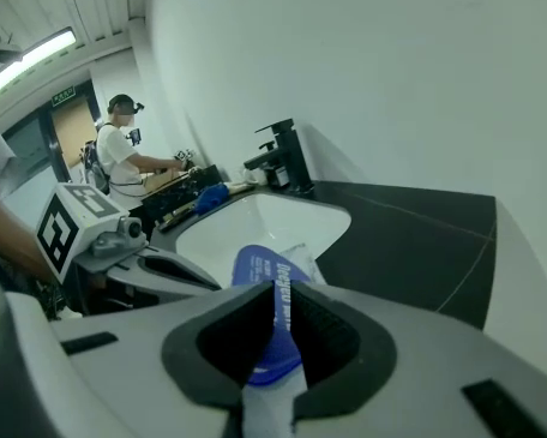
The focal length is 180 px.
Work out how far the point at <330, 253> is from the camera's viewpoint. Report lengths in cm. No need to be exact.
Roughly 24 centimetres from the viewpoint.
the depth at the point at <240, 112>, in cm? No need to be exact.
The depth is 60 centimetres.
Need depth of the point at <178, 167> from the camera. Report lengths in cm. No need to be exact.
That's 135 centimetres.
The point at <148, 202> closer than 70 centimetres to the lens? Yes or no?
No
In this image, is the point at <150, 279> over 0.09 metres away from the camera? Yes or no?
Yes
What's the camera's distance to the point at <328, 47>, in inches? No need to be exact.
Approximately 10 inches.
